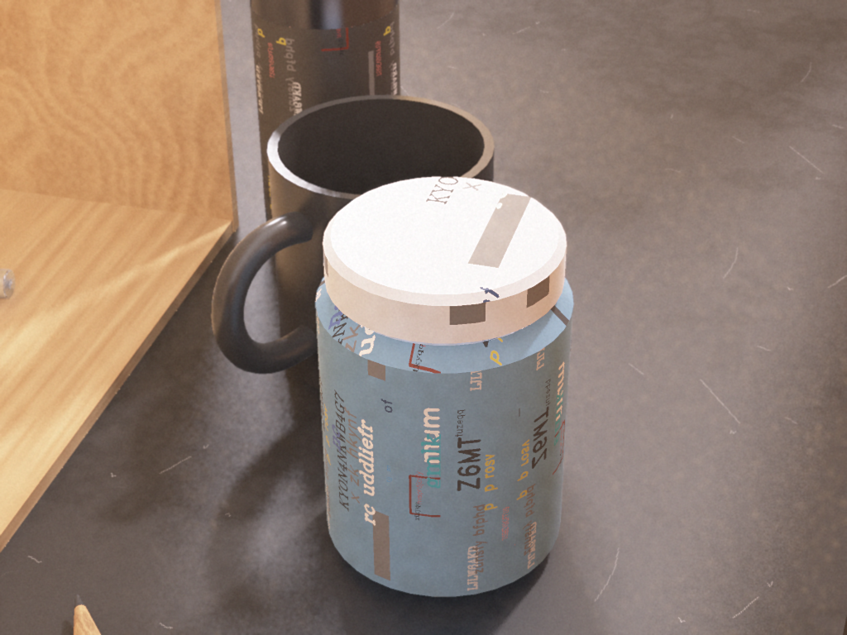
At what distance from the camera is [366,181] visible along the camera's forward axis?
1.739 feet

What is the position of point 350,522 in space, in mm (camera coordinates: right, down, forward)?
(-20, 56, 417)

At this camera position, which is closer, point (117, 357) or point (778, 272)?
point (117, 357)

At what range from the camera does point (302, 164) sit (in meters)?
0.511

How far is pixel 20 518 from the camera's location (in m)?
0.450

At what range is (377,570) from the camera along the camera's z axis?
0.418 metres

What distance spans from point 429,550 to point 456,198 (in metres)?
0.094

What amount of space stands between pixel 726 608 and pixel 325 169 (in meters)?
0.202

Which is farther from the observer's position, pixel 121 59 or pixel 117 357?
pixel 121 59

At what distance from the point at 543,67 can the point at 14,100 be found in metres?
0.250

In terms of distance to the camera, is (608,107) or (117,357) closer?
(117,357)

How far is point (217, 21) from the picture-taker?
0.541 m

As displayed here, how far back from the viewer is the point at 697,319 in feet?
1.763

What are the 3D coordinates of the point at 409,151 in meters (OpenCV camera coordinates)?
(-0.005, -0.057, 0.523)

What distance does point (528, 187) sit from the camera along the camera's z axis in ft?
2.023

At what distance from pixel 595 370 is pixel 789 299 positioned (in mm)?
85

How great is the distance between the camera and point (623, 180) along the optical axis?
24.44 inches

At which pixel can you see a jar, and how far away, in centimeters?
(444,384), 37.6 centimeters
